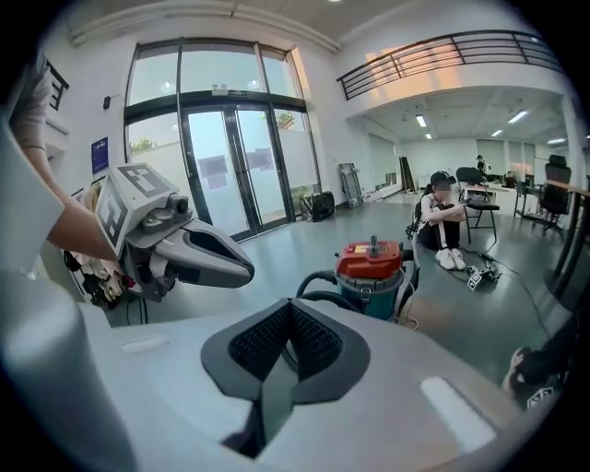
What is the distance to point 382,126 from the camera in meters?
3.622

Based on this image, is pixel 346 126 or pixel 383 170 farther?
pixel 383 170

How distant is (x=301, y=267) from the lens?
4.319 ft

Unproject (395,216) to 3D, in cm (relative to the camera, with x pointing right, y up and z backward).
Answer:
(180.9, 26.3, -211.3)

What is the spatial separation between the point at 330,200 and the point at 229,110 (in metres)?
2.498

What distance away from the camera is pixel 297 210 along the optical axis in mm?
2884

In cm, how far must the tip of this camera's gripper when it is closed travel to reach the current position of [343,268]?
52.4

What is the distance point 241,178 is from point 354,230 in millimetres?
1952

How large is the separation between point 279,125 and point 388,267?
9.784 feet

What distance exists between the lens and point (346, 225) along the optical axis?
2154 millimetres

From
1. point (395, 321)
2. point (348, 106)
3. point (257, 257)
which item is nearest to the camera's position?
point (395, 321)

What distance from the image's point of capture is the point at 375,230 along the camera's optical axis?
1.726 meters

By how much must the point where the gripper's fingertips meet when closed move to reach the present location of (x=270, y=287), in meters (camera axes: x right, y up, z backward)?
(-0.164, -0.418, -1.024)

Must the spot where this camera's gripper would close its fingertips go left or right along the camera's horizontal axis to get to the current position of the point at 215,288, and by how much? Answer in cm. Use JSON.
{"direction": "left", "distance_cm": 72.5}

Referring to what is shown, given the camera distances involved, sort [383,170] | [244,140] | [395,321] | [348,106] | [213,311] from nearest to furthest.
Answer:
1. [395,321]
2. [213,311]
3. [244,140]
4. [348,106]
5. [383,170]

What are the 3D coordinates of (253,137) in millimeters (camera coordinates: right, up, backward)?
(-645, 1640, -2163)

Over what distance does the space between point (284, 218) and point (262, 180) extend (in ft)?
2.801

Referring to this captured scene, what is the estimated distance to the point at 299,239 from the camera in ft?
6.524

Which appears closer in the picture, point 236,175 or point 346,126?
point 236,175

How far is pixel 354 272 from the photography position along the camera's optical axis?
52.1cm

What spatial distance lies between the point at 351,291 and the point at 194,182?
7.597ft

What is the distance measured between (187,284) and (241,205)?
1458 mm

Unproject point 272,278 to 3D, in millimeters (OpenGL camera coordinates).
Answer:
(-168, -432, -1233)

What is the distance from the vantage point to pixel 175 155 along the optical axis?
5.222 ft

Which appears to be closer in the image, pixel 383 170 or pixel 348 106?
pixel 348 106

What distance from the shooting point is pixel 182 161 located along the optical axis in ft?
5.469

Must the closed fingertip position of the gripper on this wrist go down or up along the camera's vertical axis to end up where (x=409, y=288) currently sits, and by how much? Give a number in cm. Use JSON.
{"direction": "down", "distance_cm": 17.8}
